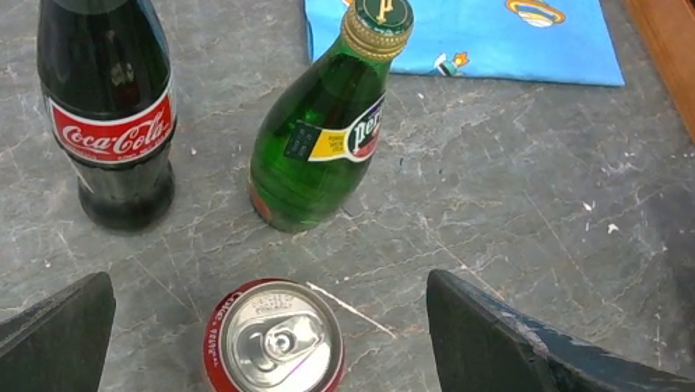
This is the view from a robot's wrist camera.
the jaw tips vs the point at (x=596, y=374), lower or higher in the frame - higher
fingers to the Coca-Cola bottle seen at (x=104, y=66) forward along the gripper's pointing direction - 91 mm
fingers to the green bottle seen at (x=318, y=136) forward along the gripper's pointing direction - 122 mm
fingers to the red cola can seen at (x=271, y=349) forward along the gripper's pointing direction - 23 mm
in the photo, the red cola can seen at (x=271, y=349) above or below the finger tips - below
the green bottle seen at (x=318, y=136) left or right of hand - right
